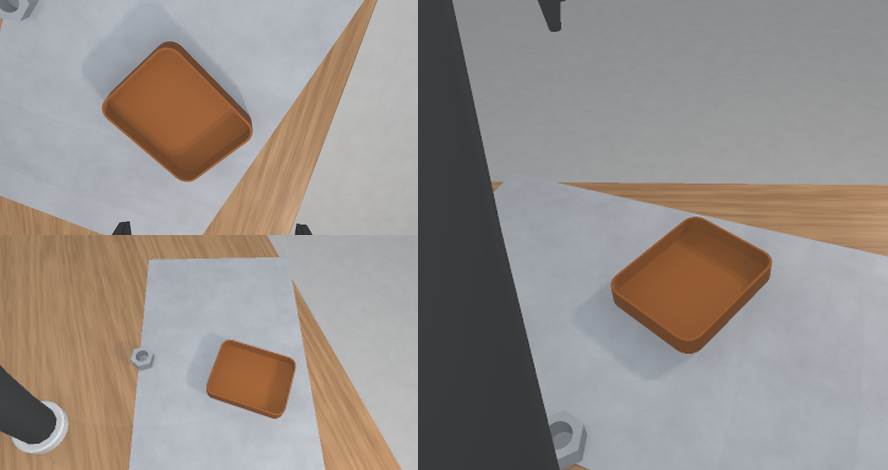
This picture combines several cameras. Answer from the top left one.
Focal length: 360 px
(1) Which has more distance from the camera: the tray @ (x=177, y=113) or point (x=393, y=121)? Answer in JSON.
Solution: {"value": "point (x=393, y=121)"}
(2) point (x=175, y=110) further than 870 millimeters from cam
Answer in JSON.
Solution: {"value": false}
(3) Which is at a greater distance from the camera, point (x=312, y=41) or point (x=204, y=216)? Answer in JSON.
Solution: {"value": "point (x=204, y=216)"}
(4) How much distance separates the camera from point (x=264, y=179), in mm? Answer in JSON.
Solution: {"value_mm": 471}
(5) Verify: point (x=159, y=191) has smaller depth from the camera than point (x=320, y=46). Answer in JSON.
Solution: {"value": false}
